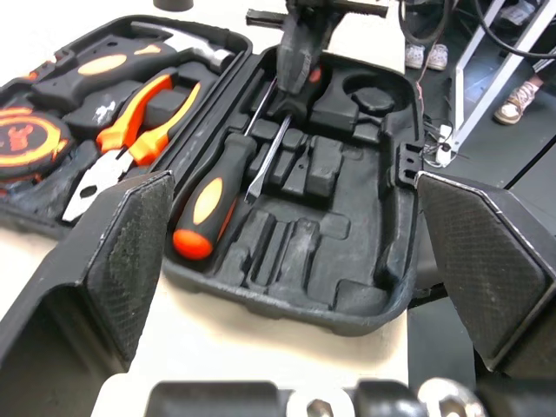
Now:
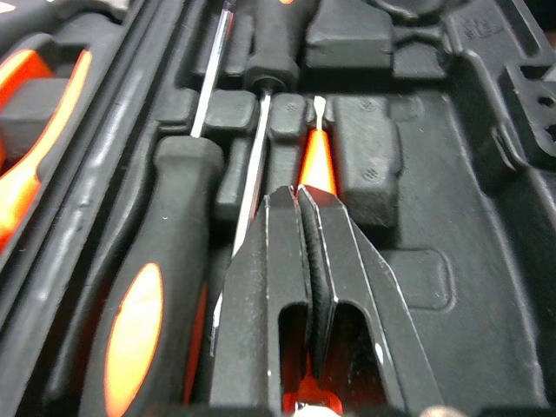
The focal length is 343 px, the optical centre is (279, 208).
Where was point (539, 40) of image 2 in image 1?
[421, 135]
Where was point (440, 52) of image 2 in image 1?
[379, 130]
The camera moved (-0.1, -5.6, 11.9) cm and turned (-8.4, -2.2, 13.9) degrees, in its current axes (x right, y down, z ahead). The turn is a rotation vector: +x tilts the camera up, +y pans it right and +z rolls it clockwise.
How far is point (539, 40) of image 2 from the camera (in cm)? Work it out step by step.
In image 1: (421, 135)
Lens distortion: small
Corrected for the turn = (421, 135) rotated by (8.4, 2.2, -13.9) degrees = (415, 43)
Shift in x = 415 - 539 = -124 px
Pixels from centre = 415 - 279 = 136 px
Depth = (focal length · move right - pixels from centre · move ahead) / shift = (343 · (-0.1) - 136 · 11.9) / (-124) = (-34.3 - 1618.4) / (-124) = -1652.7 / (-124) = 13.3 cm
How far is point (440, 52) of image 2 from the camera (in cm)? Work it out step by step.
In image 1: (379, 130)
Lens distortion: small
Corrected for the turn = (379, 130) rotated by (8.4, 2.2, -13.9) degrees = (369, 49)
Shift in x = 369 - 440 = -71 px
Pixels from centre = 369 - 279 = 90 px
Depth = (focal length · move right - pixels from centre · move ahead) / shift = (343 · (-0.1) - 90 · 11.9) / (-71) = (-34.3 - 1071) / (-71) = -1105.3 / (-71) = 15.6 cm
